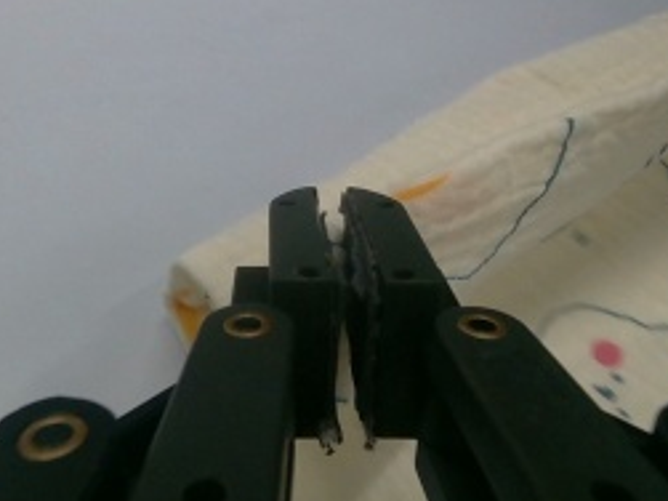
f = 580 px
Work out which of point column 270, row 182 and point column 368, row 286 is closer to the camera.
point column 368, row 286
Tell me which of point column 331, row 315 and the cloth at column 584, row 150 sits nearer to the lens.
point column 331, row 315
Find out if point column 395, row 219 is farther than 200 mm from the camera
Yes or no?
No
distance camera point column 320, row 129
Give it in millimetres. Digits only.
221
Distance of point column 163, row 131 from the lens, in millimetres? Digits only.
213
